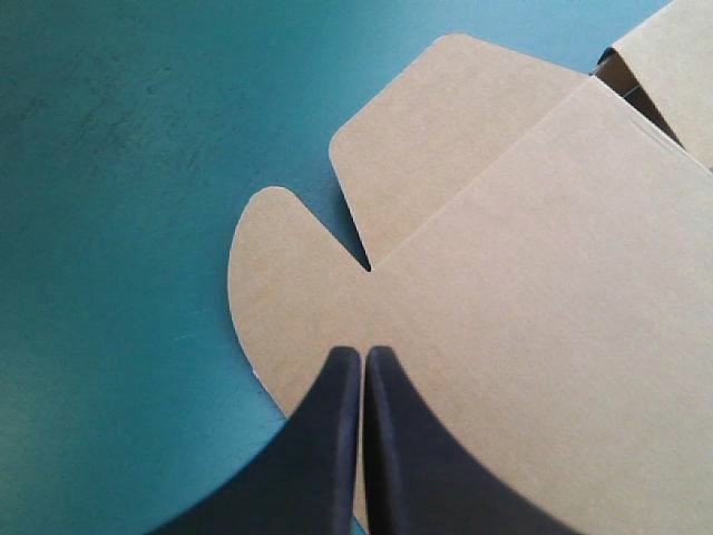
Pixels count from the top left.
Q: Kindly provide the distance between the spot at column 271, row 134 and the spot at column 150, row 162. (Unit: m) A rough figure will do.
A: That's roughly 0.09 meters.
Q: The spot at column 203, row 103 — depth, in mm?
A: That's 442 millimeters.
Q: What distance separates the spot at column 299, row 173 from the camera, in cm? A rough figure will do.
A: Around 42 centimeters.
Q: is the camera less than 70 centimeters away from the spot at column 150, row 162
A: yes
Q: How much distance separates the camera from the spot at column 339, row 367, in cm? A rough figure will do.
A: Approximately 11 centimeters.
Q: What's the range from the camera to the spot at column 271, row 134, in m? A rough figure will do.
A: About 0.43 meters.
